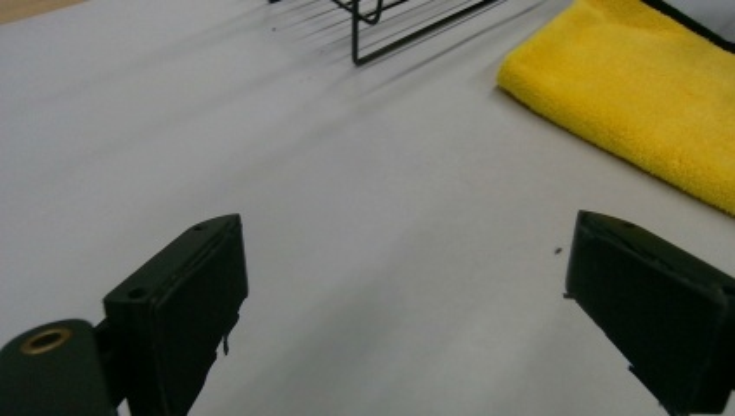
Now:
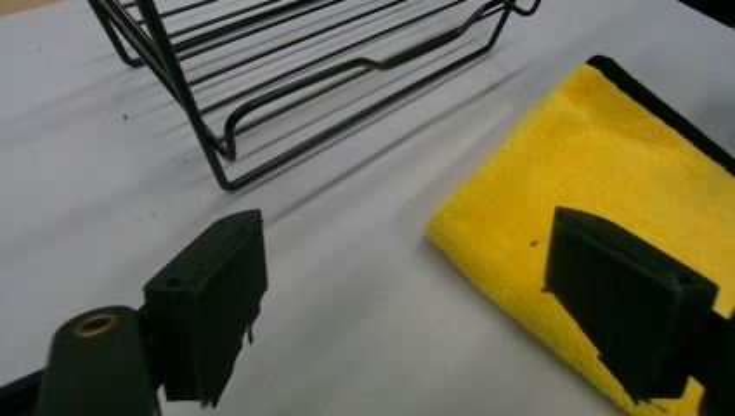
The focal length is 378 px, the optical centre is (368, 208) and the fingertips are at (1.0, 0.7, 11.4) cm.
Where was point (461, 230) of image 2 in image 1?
[523, 68]
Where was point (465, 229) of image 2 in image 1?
[526, 68]
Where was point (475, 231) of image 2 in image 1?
[533, 70]
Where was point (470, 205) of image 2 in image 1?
[528, 56]
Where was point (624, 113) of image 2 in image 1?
[630, 10]
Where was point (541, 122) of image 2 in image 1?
[569, 14]
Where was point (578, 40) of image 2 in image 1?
out of view
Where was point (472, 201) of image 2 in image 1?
[529, 54]
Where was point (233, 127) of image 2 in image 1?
[381, 4]
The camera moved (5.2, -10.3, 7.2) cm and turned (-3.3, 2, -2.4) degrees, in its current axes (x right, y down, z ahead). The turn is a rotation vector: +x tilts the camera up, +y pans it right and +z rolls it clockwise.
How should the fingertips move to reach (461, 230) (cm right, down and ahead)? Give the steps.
In image 1: (523, 68)
Lens distortion: small
Without the rotation = (523, 68) rotated by (3.3, -2, 2.4) degrees = (517, 51)
Parallax in y = 51 - 230 = -179 px
Pixels from centre = 51 - 208 = -157 px
Depth = (focal length · move down - pixels from centre · move ahead) / parallax = (378 · (-10.3) - (-157) · 7.2) / (-179) = (-3893.4 - (-1130.4)) / (-179) = -2763 / (-179) = 15.4 cm
Right of the camera = (x - centre x) · depth / focal length = (461 - 368) · 15.4 / 378 = 3.8 cm
Down from the camera = (y - centre y) · depth / focal length = (230 - 208) · 15.4 / 378 = 0.9 cm
Offset = (right, down, depth) - fingertips = (3.8, 0.9, 15.4) - (1.0, 0.7, 11.4) = (2.8, 0.2, 4.0) cm
If I closed now, would that point be between the fingertips? no
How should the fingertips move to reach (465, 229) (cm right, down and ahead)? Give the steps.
In image 1: (526, 68)
Lens distortion: small
Without the rotation = (526, 68) rotated by (3.3, -2, 2.4) degrees = (520, 51)
Parallax in y = 51 - 229 = -178 px
Pixels from centre = 51 - 208 = -157 px
Depth = (focal length · move down - pixels from centre · move ahead) / parallax = (378 · (-10.3) - (-157) · 7.2) / (-178) = (-3893.4 - (-1130.4)) / (-178) = -2763 / (-178) = 15.5 cm
Right of the camera = (x - centre x) · depth / focal length = (465 - 368) · 15.5 / 378 = 4.0 cm
Down from the camera = (y - centre y) · depth / focal length = (229 - 208) · 15.5 / 378 = 0.9 cm
Offset = (right, down, depth) - fingertips = (4.0, 0.9, 15.5) - (1.0, 0.7, 11.4) = (3.0, 0.2, 4.1) cm
If I closed now, would that point be between the fingertips? no
